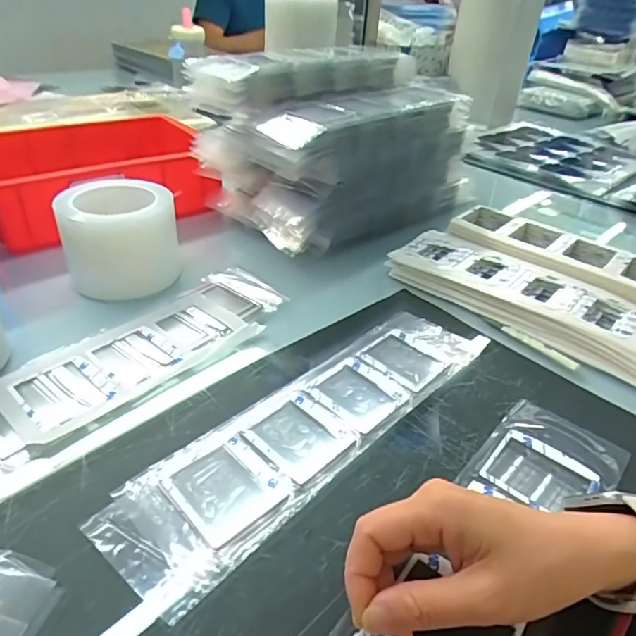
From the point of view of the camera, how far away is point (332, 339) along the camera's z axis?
0.471m

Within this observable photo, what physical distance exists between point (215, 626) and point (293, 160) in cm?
40.5

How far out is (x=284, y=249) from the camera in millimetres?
566

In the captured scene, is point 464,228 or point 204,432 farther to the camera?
point 464,228

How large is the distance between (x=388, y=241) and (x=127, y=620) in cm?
52.5

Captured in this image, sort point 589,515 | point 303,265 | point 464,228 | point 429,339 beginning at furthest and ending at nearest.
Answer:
point 464,228 > point 303,265 > point 429,339 > point 589,515

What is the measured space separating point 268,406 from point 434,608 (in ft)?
0.639

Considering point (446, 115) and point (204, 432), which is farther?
point (446, 115)

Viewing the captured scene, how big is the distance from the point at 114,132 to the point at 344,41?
18.79 inches

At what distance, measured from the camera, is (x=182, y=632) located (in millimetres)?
255

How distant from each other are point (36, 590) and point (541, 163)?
1.021 meters

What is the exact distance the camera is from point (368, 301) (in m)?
0.536

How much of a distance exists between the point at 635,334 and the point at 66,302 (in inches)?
22.13

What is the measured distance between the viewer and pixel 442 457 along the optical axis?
0.359m

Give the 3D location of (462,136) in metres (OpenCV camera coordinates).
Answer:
(0.213, -0.268, 0.732)

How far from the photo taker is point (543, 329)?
48.1 cm

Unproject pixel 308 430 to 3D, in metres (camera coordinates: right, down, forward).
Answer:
(-0.007, 0.084, 0.370)

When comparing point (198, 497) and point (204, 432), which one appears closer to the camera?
point (198, 497)

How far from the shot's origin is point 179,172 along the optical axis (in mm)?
634

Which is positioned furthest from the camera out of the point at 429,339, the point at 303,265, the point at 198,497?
the point at 303,265

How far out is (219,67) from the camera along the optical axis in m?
0.552

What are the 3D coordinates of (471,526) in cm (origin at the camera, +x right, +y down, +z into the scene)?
(7.1, 9.7, 23.1)

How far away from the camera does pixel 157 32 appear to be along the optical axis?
1212 mm
